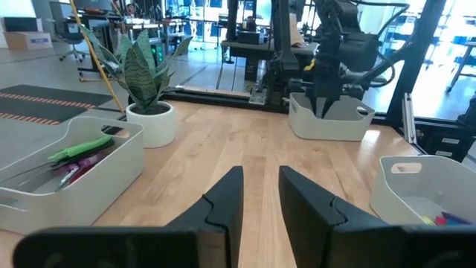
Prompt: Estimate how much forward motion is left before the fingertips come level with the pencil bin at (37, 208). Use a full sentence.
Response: Along the gripper's pointing direction, the pencil bin at (37, 208) lies ahead of the fingertips by 11.8cm.

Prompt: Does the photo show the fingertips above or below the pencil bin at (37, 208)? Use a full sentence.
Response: In the photo, the fingertips are above the pencil bin at (37, 208).

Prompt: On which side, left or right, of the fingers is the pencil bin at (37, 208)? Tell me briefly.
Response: The pencil bin at (37, 208) lies to the gripper's left.

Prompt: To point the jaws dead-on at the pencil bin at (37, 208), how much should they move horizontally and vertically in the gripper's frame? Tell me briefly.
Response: It's 22.9cm to the left and 10.6cm down.

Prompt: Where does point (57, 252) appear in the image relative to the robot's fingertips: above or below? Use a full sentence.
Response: Point (57, 252) appears below the robot's fingertips in the image.

